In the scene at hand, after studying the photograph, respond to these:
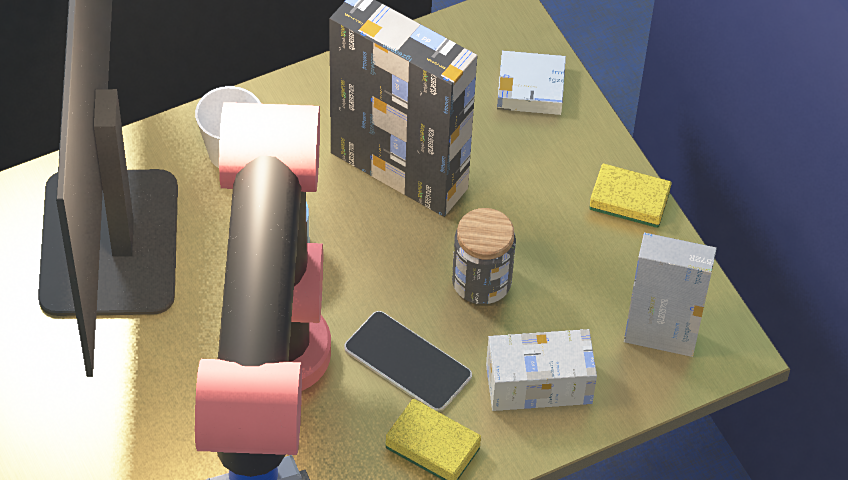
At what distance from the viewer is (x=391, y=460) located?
2895mm

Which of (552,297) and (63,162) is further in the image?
(552,297)

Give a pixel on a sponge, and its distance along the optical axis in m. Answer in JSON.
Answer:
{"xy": [630, 195], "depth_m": 3.096}

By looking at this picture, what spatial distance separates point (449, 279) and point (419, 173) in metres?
0.14

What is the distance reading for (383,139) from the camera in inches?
120.18

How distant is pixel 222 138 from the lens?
2.55 meters

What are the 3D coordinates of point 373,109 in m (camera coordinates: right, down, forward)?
(-0.063, -0.163, 3.016)

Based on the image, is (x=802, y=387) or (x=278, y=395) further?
(x=802, y=387)

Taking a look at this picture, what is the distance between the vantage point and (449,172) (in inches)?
119.28

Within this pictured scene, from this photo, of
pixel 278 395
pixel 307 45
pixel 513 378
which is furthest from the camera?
pixel 307 45

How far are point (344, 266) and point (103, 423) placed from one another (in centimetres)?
37.0

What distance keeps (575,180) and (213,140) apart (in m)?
0.47

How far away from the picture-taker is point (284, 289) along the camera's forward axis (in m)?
2.50

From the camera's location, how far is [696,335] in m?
2.95

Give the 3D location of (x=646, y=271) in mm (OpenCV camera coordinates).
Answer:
(264, 37, 2865)

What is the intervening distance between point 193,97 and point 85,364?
98.7 centimetres

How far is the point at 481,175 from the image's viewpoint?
3.14m

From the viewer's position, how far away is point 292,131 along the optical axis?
255.5 centimetres
